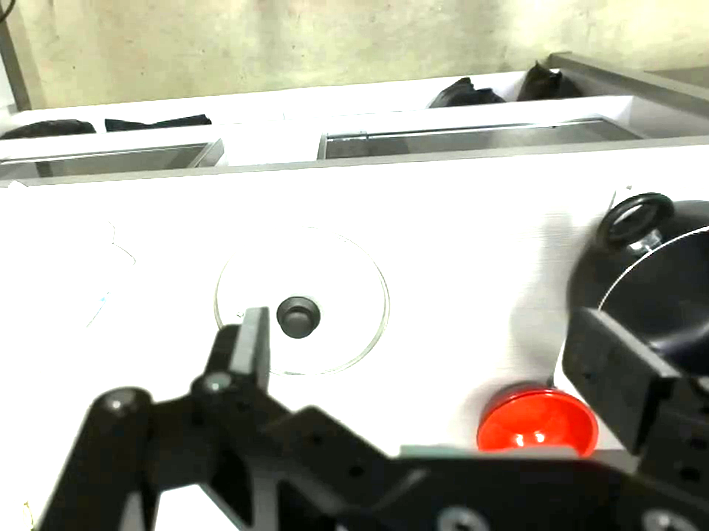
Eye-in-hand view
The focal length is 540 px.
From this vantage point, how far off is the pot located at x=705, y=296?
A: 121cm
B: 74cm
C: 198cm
B

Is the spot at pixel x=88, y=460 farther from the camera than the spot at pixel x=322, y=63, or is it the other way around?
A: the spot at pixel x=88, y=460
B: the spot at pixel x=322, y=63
B

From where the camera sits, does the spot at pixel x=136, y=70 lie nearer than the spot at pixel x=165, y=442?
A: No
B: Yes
A

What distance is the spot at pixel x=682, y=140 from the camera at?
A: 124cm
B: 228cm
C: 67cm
C

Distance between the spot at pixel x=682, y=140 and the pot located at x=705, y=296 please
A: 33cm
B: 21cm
B

